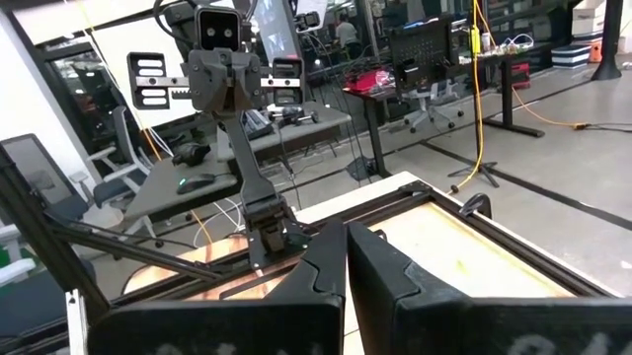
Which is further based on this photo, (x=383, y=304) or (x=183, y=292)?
(x=183, y=292)

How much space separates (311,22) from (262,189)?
2.920ft

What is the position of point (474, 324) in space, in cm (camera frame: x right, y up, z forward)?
(1.7, -1.7, 3.6)

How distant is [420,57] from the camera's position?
7.347ft

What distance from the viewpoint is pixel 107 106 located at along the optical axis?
3160mm

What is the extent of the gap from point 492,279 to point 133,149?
2.94 meters

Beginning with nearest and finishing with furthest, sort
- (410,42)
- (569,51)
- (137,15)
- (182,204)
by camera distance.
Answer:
1. (182,204)
2. (410,42)
3. (137,15)
4. (569,51)

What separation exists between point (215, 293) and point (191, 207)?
45.3cm

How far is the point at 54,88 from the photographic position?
9.672ft

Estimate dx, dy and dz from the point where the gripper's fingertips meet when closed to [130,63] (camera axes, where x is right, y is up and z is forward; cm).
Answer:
(-20.5, 13.4, 21.3)

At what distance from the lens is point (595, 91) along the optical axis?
3.46 m

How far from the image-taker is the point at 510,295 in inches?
18.37

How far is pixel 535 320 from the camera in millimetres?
35

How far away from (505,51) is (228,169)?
2511mm

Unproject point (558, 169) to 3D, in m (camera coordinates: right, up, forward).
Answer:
(1.710, 0.058, 2.296)

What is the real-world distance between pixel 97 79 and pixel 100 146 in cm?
65.6

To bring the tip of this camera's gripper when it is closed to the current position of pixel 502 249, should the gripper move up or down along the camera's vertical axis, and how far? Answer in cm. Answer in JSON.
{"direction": "down", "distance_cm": 10.8}

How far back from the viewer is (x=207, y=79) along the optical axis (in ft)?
1.03

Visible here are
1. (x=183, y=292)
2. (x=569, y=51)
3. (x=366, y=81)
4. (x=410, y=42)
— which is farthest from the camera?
(x=569, y=51)

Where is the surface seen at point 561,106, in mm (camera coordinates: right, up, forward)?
(2512, 749, 3330)

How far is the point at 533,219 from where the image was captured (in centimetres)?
187.4

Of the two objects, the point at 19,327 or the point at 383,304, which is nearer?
the point at 383,304

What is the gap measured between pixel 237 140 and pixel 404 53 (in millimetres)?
1908

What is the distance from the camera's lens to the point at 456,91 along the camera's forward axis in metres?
3.74

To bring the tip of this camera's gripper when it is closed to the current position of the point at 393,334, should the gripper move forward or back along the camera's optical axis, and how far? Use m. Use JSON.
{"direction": "back", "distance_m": 0.049}

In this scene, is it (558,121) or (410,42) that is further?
(558,121)

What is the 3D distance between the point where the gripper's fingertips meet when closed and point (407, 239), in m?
0.57
